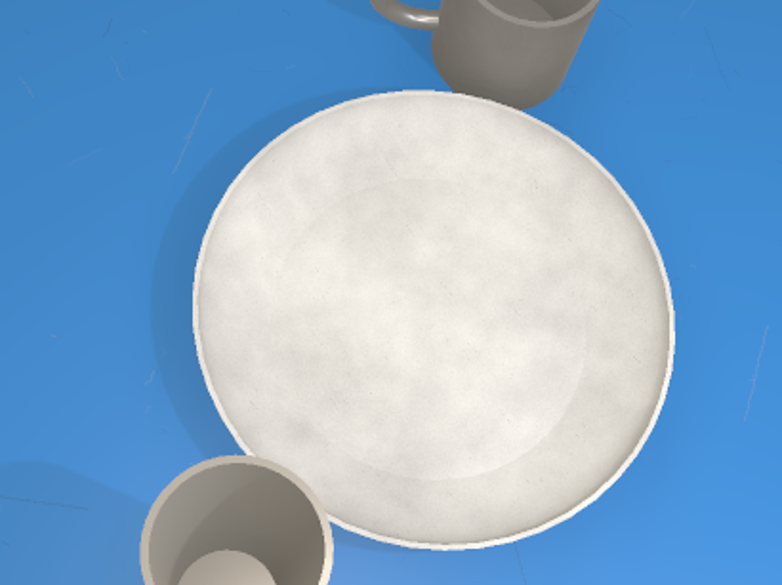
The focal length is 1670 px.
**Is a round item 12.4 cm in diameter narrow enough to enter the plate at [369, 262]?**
yes

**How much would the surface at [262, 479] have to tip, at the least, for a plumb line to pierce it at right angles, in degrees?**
84 degrees

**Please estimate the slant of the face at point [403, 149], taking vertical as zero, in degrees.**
66 degrees

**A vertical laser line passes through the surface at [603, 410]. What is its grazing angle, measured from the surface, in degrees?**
65 degrees

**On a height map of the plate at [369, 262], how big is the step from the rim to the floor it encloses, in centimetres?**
2.2 cm

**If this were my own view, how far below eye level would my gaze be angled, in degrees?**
68 degrees

